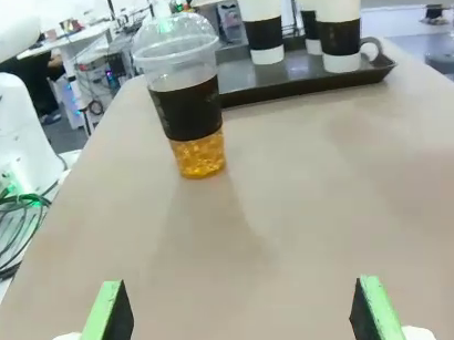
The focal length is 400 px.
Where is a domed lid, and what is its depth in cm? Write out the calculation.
Position in the image: (165, 40)
Endpoints: (133, 46), (214, 31)
Apparent size = sqrt((214 - 133)**2 + (46 - 31)**2) = 82 px
True size ~ 8.3 cm
Depth = focal length * true size / apparent size = 400 * 8.3 / 82 = 40.5 cm
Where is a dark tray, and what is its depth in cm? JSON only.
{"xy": [237, 91], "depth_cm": 59.7}
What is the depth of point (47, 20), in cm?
207.0
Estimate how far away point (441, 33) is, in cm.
407.0
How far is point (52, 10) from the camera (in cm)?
208.7
